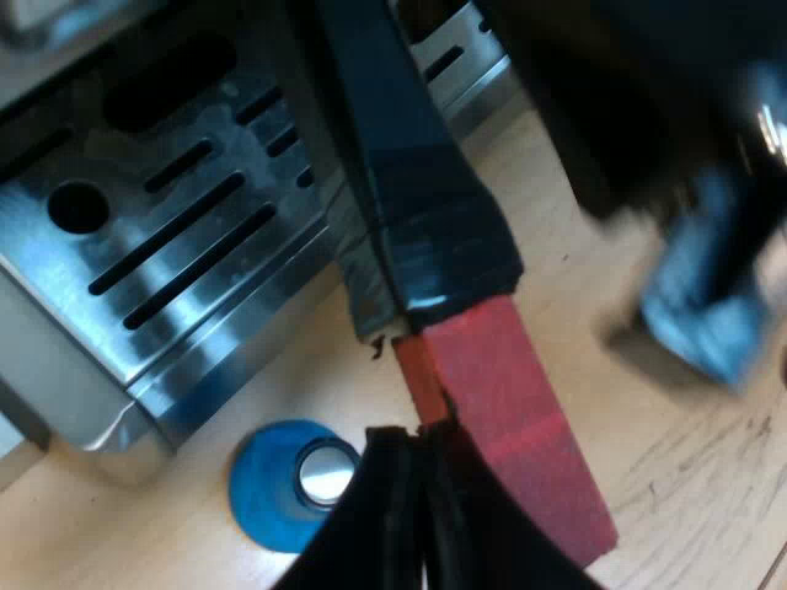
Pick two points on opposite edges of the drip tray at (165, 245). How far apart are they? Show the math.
Physical size ≈ 13.1 cm
Edges: (85, 59), (204, 421)
Apparent size = sqrt((204 - 85)^2 + (421 - 59)^2) = 381 px
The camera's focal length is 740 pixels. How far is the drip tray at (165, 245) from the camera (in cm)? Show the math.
Distance from the camera = focal length * physical size / apparent size = 740 * 13.1 / 381 = 25.4 cm
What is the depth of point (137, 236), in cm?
24.7
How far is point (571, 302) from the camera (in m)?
0.363
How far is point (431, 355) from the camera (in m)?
0.124
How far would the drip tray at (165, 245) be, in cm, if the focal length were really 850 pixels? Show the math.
Distance from the camera = focal length * physical size / apparent size = 850 * 13.1 / 381 = 29.2 cm
